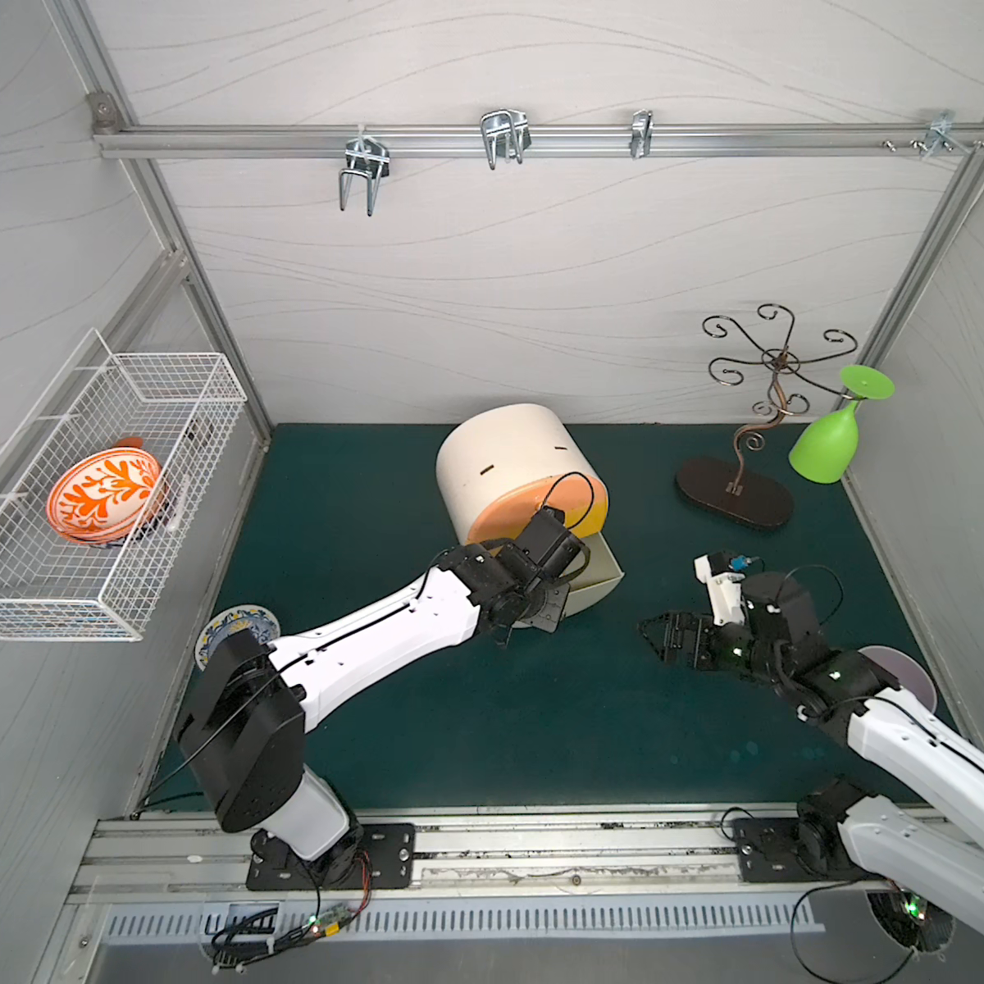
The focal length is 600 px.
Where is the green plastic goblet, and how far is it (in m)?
(824, 453), 0.888 m
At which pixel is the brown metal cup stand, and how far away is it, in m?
(737, 493), 1.114 m
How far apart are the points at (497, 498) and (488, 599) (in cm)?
27.2
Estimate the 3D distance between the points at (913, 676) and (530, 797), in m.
0.567
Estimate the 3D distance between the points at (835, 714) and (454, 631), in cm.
37.4
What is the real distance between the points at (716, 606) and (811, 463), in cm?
32.9
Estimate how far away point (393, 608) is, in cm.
51.9
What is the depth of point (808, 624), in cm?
62.1
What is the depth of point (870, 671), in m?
0.589
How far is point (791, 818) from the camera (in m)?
0.772
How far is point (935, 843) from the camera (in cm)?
57.3
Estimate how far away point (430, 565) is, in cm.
56.7
